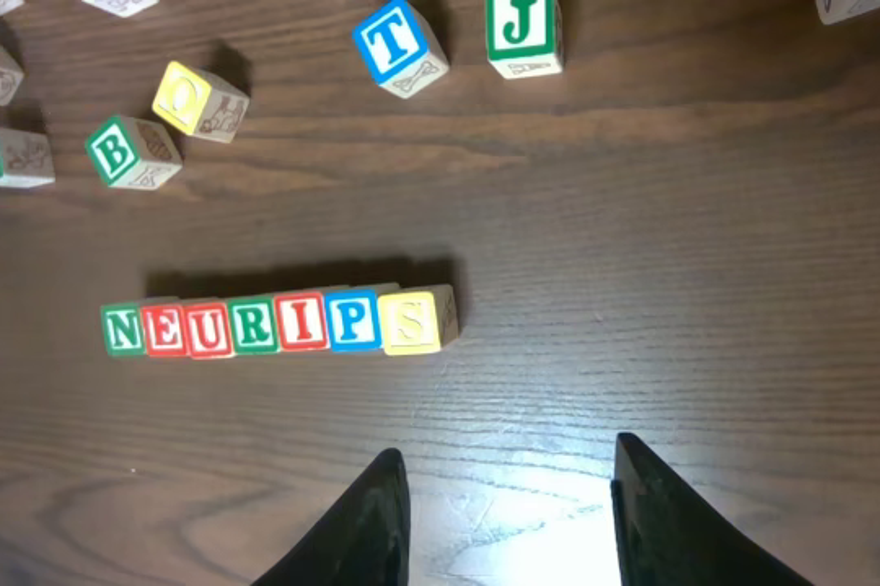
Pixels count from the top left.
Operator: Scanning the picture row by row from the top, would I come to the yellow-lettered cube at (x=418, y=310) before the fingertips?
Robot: Yes.
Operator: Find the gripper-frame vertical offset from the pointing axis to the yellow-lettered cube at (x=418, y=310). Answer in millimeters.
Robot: Down by 44 millimeters.
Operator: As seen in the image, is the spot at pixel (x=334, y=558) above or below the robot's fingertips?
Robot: Below.
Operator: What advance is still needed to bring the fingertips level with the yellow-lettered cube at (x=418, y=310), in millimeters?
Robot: 158 millimeters.
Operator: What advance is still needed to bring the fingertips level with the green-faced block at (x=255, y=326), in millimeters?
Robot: 177 millimeters.
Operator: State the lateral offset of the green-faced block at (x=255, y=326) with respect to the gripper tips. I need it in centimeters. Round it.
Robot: Left by 13 centimeters.
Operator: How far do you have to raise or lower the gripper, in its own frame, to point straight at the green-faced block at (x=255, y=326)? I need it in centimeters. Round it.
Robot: Down by 6 centimeters.
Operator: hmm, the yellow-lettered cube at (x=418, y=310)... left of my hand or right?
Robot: Left.
